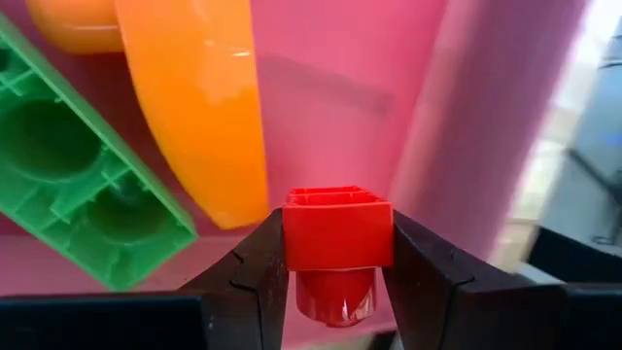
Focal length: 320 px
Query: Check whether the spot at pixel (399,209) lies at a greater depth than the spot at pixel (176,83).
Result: Yes
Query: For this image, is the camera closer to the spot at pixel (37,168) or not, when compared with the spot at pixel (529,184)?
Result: Yes
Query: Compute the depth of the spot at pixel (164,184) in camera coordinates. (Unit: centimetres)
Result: ~13.8 centimeters
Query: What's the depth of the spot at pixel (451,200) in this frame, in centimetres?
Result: ~18.2 centimeters
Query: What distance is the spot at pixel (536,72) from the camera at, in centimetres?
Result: ~15.9 centimeters
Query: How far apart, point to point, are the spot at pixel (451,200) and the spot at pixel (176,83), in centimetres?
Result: ~15.9 centimeters
